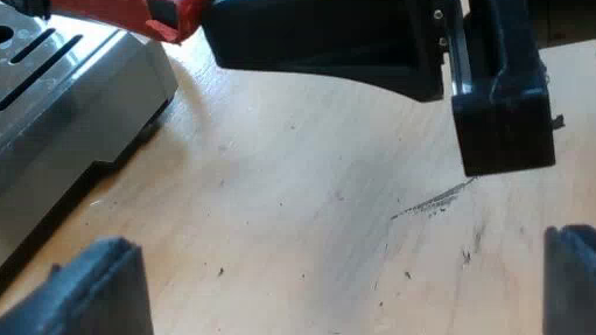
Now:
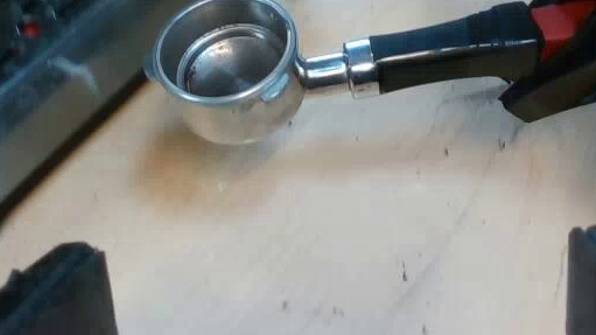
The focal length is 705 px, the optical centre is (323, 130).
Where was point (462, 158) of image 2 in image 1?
[427, 278]
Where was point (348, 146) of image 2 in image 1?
[294, 286]
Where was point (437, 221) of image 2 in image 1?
out of view
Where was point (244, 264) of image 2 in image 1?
out of view
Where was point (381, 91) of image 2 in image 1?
moved
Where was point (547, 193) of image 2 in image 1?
[530, 303]
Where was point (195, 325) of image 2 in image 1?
out of view
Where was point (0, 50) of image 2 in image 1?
out of view
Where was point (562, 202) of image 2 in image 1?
hidden
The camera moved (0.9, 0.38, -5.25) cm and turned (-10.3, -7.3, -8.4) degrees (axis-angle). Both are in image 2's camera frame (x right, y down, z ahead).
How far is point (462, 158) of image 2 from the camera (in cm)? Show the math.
Match in image 1: (427, 278)
Lens distortion: small
Corrected for the turn = (427, 278) rotated by (10.3, 7.3, 8.4) degrees = (504, 172)
Disparity in x = 504 - 462 = 42 px
Pixels from centre = 504 - 323 = 181 px
Depth = (focal length * move right - pixels from centre * move ahead) / disparity = (705 * 0.9 - 181 * (-5.25)) / 42 = (634.5 - (-950.25)) / 42 = 1584.75 / 42 = 37.7 cm
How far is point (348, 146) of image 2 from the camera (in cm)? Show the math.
Match in image 1: (294, 286)
Lens distortion: small
Corrected for the turn = (294, 286) rotated by (10.3, 7.3, 8.4) degrees = (371, 158)
Disparity in x = 371 - 348 = 23 px
Pixels from centre = 371 - 323 = 48 px
Depth = (focal length * move right - pixels from centre * move ahead) / disparity = (705 * 0.9 - 48 * (-5.25)) / 23 = (634.5 - (-252)) / 23 = 886.5 / 23 = 38.5 cm
